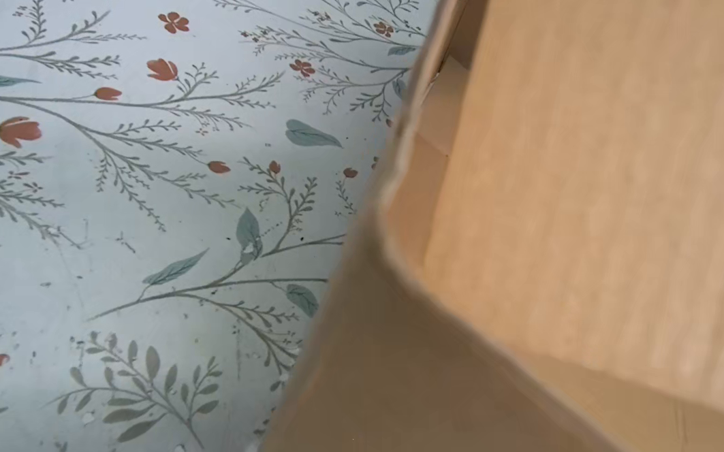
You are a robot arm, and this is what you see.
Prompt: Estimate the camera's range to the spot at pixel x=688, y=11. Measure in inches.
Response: 2.5 inches

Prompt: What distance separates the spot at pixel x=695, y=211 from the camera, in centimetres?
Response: 6.0 centimetres

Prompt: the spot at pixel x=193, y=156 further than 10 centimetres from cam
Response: Yes

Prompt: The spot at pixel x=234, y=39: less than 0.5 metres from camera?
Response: Yes

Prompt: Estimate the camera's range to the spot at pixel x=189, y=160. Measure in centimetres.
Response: 23.0 centimetres

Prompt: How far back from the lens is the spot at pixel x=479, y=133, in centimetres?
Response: 6.5 centimetres

